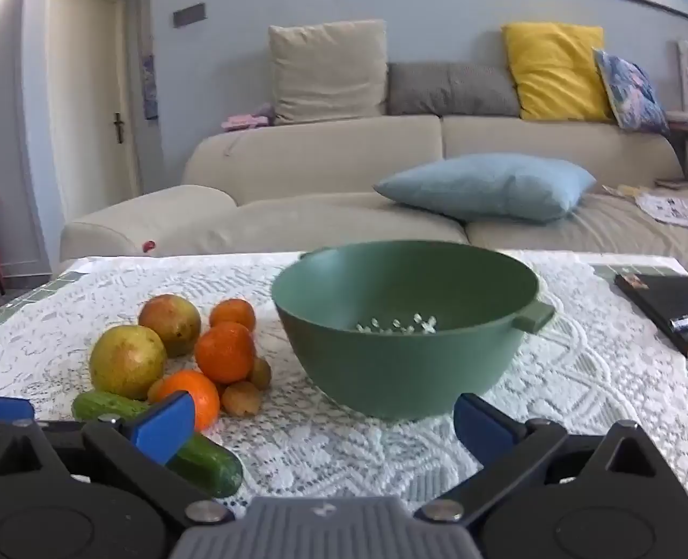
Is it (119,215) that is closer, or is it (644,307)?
(644,307)

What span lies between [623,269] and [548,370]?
13.56 inches

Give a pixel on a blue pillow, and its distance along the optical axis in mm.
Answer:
[487,185], 774 mm

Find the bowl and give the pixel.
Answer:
[407,325]

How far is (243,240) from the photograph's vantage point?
82.8 centimetres

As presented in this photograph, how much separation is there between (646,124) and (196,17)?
191.5 cm

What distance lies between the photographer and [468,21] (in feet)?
4.241

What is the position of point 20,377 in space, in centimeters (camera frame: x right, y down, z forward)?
(-36.1, 10.6, 33.2)

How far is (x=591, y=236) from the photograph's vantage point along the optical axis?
683 millimetres

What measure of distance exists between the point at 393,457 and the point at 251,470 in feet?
0.294

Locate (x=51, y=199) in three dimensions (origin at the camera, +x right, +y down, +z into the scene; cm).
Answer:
(-180.4, -52.7, 198.2)

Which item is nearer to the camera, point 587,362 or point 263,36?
point 587,362

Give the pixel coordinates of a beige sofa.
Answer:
(321, 158)

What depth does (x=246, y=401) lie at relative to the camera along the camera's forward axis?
27.7 cm

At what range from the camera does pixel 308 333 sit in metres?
0.234

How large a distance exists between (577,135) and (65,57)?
117.14 inches

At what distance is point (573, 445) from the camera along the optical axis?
0.247 feet

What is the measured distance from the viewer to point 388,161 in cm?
132.6

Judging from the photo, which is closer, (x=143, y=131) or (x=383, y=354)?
(x=383, y=354)

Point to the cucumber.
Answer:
(207, 464)

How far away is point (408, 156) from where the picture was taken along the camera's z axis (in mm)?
1315
